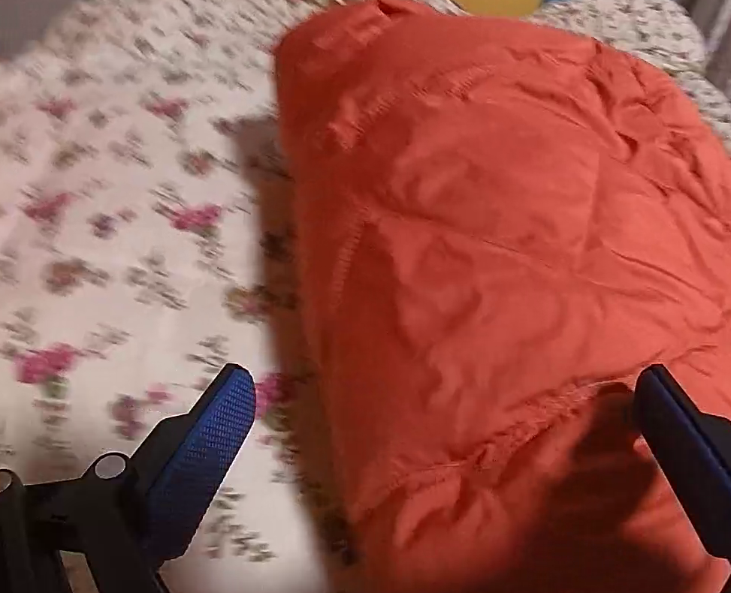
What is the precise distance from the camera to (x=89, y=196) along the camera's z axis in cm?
24.0

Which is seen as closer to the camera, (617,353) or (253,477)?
(617,353)

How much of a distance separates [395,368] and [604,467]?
0.208 ft

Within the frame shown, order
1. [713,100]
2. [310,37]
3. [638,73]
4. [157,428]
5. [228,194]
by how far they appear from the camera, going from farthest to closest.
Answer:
[713,100] > [228,194] > [310,37] > [638,73] > [157,428]

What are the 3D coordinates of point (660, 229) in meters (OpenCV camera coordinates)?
(0.104, -0.022, 0.139)

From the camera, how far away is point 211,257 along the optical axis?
231 millimetres

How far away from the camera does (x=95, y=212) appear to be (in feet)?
0.762

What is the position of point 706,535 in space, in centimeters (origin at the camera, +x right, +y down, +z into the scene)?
(6.0, 4.8, 6.1)

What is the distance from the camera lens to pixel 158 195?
252mm

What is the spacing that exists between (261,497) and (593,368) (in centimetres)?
12.1

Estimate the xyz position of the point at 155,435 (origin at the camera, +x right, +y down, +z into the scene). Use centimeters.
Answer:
(-4.3, 2.8, 8.4)

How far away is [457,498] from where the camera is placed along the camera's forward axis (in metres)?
0.110

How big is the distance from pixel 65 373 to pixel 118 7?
573 millimetres

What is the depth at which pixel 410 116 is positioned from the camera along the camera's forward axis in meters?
0.171

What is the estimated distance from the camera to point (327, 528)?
0.502 ft

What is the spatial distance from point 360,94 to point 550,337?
13.3 centimetres

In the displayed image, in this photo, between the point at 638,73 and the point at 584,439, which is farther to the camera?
the point at 638,73

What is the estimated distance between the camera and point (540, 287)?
0.128 m

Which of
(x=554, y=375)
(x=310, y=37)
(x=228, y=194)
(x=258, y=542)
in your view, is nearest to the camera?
(x=554, y=375)

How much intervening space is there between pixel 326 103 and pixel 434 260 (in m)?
0.107

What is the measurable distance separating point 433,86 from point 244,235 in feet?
0.422

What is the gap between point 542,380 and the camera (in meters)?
0.114

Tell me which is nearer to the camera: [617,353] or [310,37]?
[617,353]
